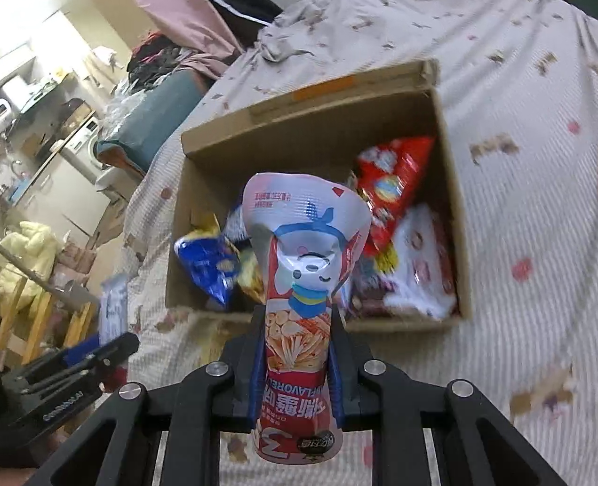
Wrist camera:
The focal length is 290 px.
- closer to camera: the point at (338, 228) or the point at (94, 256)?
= point at (338, 228)
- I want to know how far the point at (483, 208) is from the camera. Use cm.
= 26.1
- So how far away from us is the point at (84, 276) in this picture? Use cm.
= 179.8
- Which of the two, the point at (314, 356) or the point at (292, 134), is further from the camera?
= point at (292, 134)
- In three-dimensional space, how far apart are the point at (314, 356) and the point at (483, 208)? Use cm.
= 26.7
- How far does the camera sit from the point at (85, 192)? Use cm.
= 212.3
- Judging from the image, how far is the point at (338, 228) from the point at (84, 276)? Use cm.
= 240.8
